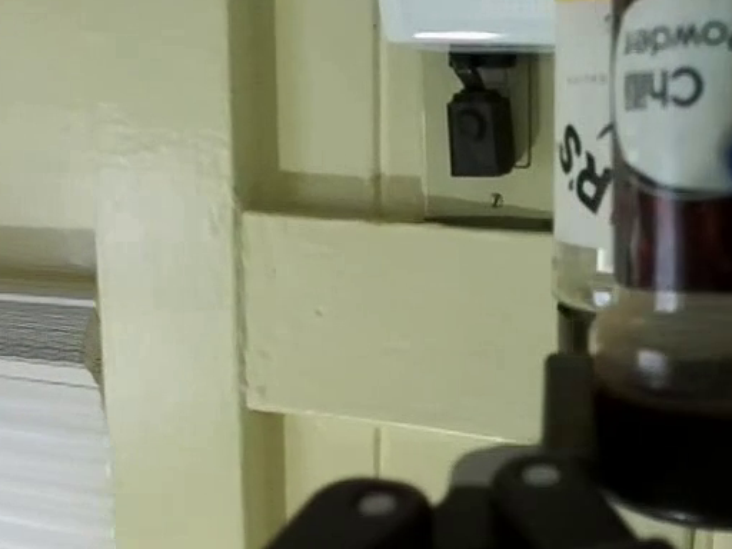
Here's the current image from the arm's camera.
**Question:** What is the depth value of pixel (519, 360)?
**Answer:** Somewhere near 454 mm.

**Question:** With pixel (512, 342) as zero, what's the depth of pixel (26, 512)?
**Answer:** By about 320 mm.

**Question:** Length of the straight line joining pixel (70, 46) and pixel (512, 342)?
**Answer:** Just about 415 mm.

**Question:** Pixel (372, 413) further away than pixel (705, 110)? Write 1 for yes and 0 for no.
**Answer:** 1

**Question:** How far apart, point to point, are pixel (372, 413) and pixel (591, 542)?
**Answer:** Just about 394 mm.

